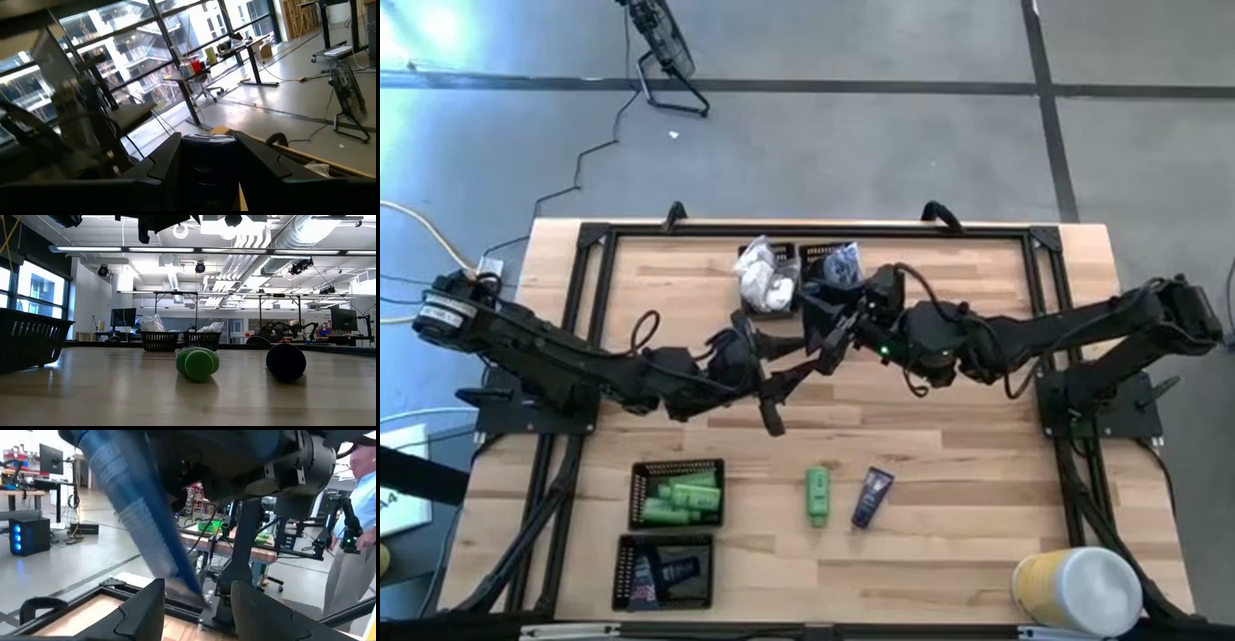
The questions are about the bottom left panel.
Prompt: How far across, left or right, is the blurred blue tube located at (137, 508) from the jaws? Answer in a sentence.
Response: The side offset from the fingertips to the blurred blue tube located at (137, 508) works out to 26 mm to the left.

